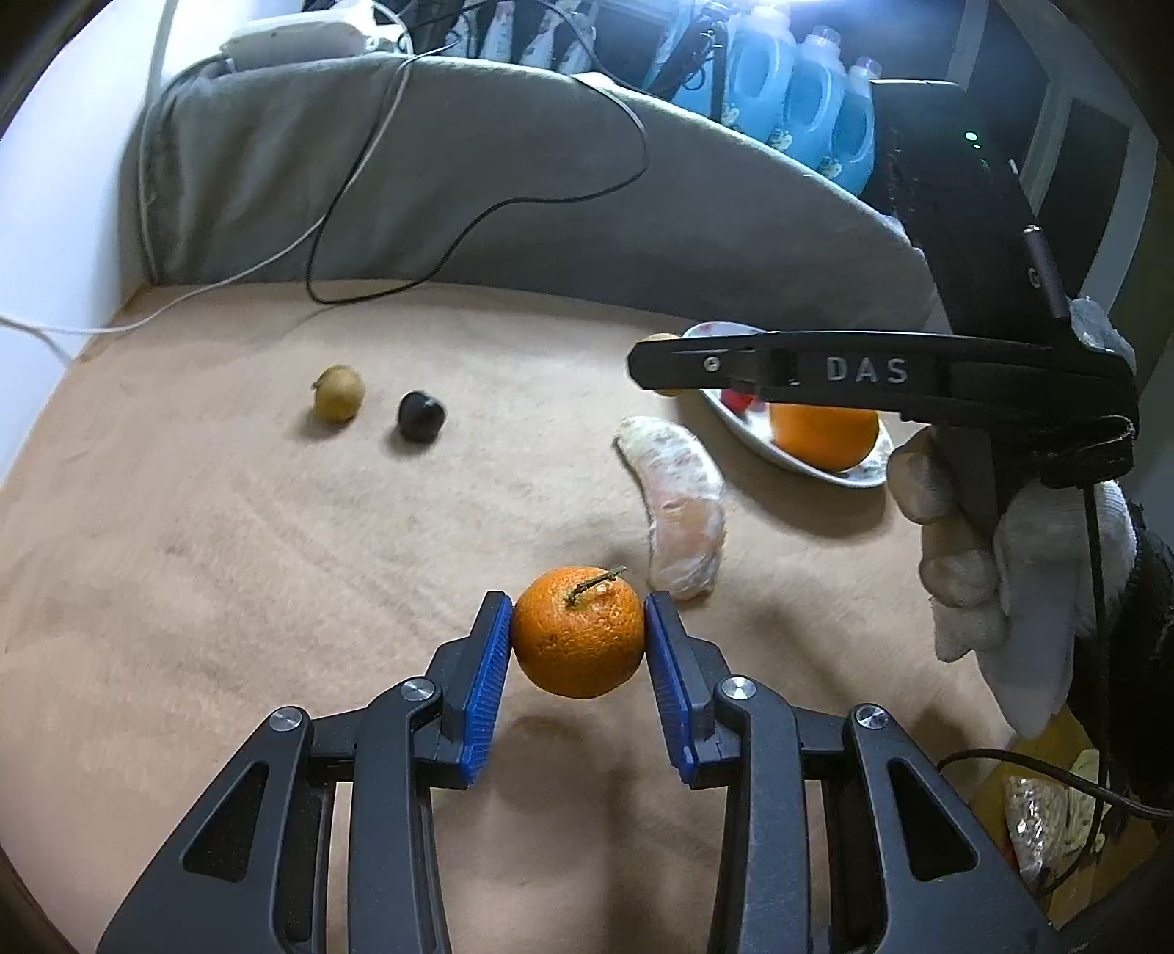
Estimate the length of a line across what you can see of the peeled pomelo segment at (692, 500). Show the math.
True span: about 3.6 cm
Endpoints: (647, 511), (722, 493)
Span in the image = sqrt((722 - 647)^2 + (511 - 493)^2) = 77 px
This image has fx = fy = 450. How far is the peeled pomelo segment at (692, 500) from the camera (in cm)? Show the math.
Distance = focal length * true span / span in the image = 450 * 3.6 / 77 = 21.0 cm
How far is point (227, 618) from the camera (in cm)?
12.1
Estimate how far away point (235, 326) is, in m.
0.231
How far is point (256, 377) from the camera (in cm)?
20.6
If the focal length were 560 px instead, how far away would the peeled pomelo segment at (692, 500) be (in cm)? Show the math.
Distance = focal length * true span / span in the image = 560 * 3.6 / 77 = 26.2 cm
